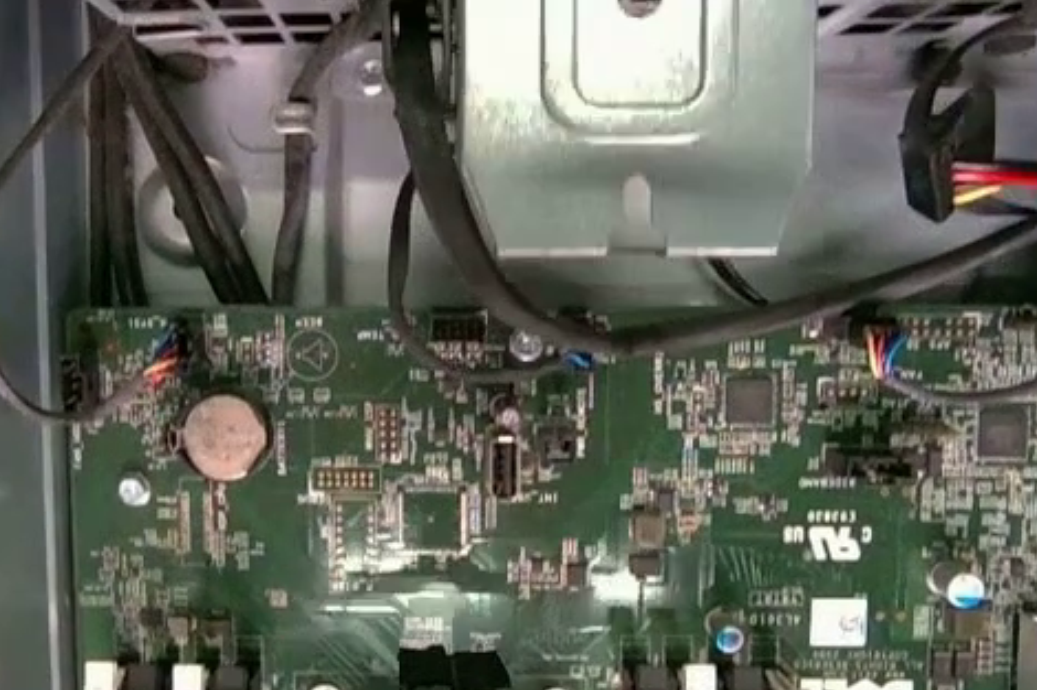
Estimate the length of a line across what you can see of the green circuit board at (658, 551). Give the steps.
Physical size: about 22.9 cm
Edge pixels: (71, 460), (1022, 608)
Size in pixels = sqrt((1022 - 71)^2 + (608 - 460)^2) = 962 px
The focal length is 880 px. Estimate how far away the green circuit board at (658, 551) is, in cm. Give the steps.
Depth = focal length * physical size / size in pixels = 880 * 22.9 / 962 = 20.9 cm
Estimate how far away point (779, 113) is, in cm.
11.9
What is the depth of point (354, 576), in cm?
21.1
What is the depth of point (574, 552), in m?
0.208
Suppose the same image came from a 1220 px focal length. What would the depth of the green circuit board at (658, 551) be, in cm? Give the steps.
Depth = focal length * physical size / size in pixels = 1220 * 22.9 / 962 = 29.0 cm
